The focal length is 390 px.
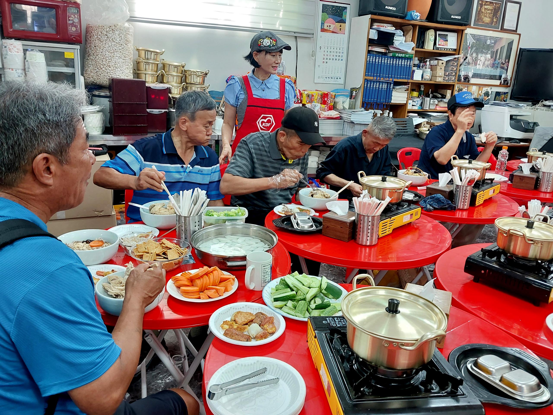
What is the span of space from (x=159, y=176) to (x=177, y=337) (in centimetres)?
100

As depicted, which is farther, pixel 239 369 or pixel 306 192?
pixel 306 192

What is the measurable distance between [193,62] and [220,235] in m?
4.06

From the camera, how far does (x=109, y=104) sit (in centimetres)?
422

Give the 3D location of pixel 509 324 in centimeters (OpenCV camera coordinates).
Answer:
(82, 41, 137)

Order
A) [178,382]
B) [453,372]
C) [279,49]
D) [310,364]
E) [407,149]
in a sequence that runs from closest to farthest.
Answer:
[453,372] < [310,364] < [178,382] < [279,49] < [407,149]

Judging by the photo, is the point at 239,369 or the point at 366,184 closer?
the point at 239,369

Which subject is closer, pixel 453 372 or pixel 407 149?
pixel 453 372

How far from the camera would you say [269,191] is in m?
2.73

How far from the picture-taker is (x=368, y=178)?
245 centimetres

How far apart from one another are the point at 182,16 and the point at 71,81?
1716 mm

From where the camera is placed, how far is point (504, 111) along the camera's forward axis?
6.03 m

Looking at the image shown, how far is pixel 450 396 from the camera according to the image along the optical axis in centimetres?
90

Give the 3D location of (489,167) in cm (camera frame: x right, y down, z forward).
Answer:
(170, -32, 309)

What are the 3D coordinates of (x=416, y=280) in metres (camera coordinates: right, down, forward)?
(0.92, 0.48, 2.55)

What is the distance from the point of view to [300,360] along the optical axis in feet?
3.81

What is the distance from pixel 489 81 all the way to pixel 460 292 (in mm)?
6880

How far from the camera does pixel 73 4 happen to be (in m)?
3.85

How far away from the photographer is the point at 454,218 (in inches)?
98.8

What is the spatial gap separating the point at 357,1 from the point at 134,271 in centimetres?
600

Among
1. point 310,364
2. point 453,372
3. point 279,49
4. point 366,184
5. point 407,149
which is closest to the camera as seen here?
point 453,372

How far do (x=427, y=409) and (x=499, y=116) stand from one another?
641cm

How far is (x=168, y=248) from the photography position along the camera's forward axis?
1.67 m
